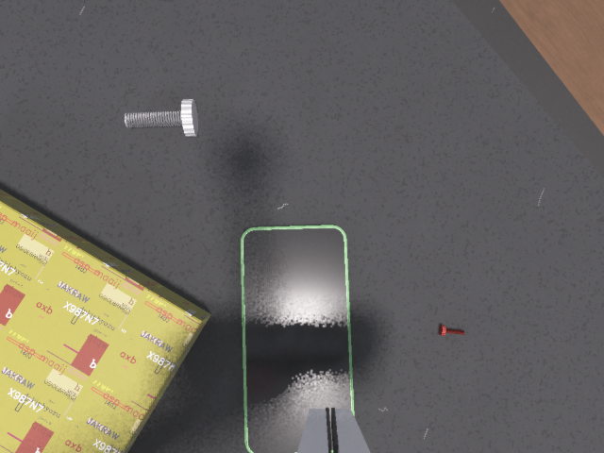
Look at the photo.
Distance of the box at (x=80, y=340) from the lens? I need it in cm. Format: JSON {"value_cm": 25}
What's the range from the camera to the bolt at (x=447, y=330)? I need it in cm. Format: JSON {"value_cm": 30}
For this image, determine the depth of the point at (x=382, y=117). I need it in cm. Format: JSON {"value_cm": 31}
